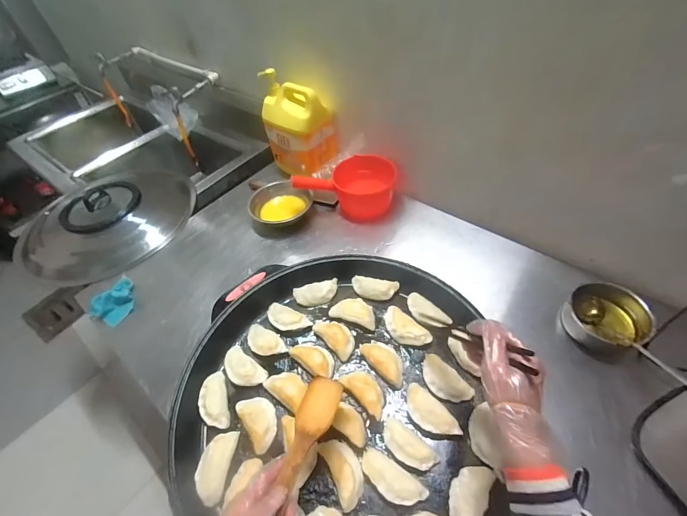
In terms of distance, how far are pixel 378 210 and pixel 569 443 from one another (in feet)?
2.140

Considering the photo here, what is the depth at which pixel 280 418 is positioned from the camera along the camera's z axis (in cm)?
54.9

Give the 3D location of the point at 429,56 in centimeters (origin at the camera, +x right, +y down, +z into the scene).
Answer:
(21.7, -50.6, 82.5)

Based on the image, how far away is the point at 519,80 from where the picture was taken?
2.355 feet

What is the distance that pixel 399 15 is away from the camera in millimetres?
809

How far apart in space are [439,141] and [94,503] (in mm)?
1980

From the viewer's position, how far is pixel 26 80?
6.271ft

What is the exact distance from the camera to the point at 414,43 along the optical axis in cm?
82.7

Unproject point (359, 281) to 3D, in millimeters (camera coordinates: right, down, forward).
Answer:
(35, 49, 695)

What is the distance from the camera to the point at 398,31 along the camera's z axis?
0.827 metres

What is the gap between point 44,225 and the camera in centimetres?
100.9

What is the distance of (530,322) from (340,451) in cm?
48.7

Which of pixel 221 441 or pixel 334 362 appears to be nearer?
pixel 221 441

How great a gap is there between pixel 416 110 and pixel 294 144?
357 millimetres

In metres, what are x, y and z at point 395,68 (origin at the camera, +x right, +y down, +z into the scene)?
(0.137, -0.502, 0.868)

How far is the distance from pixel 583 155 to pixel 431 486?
2.254 ft

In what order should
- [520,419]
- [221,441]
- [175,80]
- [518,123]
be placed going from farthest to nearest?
1. [175,80]
2. [518,123]
3. [221,441]
4. [520,419]

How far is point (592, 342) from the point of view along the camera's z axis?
61.0 cm

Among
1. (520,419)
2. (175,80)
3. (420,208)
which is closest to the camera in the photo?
(520,419)

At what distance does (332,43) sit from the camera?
0.867 metres

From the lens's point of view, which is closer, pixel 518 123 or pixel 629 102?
pixel 629 102

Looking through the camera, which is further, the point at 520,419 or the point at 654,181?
the point at 654,181

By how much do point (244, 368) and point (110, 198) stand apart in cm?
78.5
